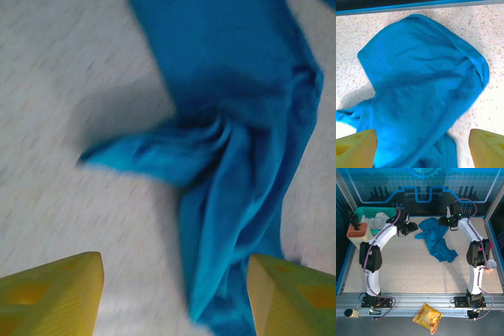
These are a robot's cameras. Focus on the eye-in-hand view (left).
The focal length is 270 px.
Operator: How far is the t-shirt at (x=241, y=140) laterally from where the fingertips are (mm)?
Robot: 55 mm right
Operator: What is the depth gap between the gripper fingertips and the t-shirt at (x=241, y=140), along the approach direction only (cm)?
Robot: ~14.8 cm
